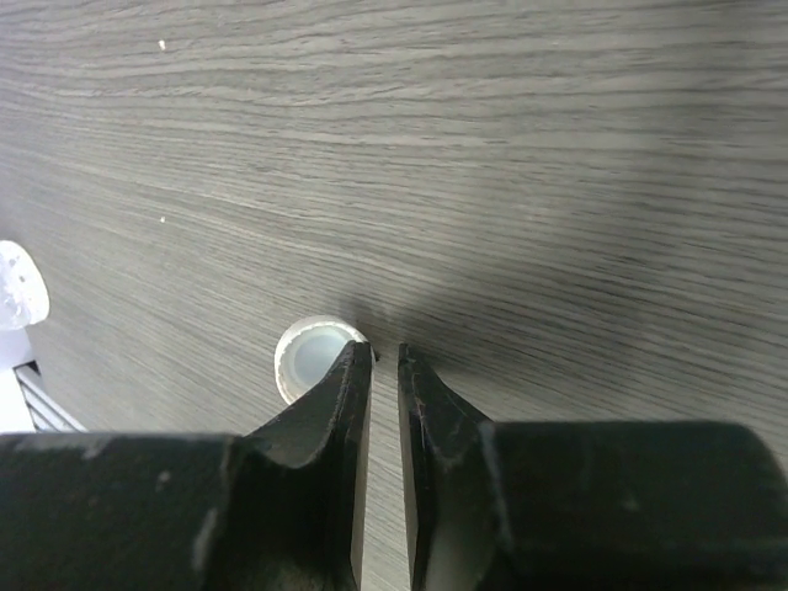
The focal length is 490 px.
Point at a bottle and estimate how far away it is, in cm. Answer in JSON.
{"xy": [22, 288], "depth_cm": 33.5}
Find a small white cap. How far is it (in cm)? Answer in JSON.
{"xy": [310, 345], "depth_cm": 17.1}
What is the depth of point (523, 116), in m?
0.107
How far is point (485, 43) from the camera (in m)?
0.106
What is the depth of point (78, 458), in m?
0.033
